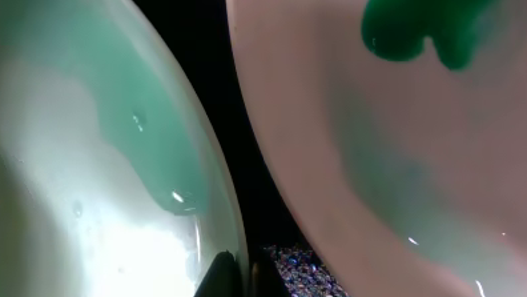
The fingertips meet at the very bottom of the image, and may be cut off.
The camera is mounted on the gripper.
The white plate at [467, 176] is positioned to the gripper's right.
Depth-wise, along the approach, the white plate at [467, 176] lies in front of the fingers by 0.3 inches.
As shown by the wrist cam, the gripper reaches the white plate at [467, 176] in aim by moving up.
